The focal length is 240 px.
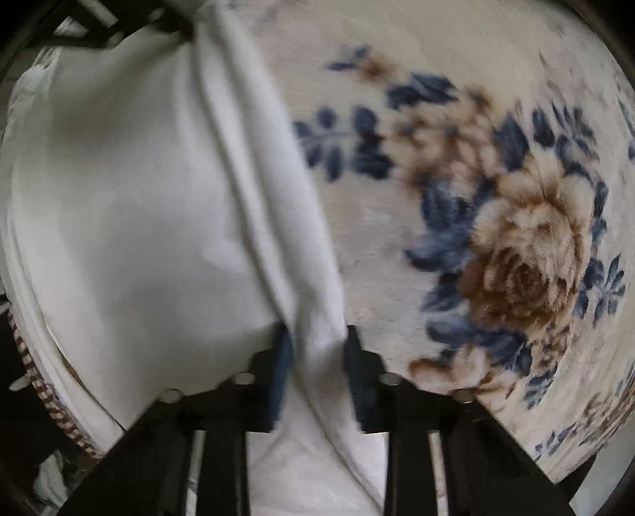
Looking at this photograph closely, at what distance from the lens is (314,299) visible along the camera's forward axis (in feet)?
0.316

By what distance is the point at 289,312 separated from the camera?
10.0cm

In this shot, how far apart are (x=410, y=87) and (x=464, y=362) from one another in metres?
0.125

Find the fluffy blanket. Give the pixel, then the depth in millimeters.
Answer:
(456, 120), 72 millimeters

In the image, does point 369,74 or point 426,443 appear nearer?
point 426,443

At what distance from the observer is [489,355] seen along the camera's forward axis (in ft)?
0.309

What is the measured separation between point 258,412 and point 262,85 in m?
0.119

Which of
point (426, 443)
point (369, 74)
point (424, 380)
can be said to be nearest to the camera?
point (426, 443)

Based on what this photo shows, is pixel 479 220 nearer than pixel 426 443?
No

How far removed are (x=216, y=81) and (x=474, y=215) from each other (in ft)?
0.395

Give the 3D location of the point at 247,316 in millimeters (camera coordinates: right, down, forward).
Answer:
(-30, 21, 106)

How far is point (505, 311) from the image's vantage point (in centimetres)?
8.7

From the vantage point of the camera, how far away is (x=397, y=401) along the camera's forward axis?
61mm

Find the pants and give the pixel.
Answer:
(139, 217)

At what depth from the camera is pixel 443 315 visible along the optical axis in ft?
0.309

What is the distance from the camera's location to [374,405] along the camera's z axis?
0.067 metres

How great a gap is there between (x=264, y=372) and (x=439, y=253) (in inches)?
3.08

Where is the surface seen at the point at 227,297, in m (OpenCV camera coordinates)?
(-0.039, 0.012, 0.105)

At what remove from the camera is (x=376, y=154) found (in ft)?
0.273
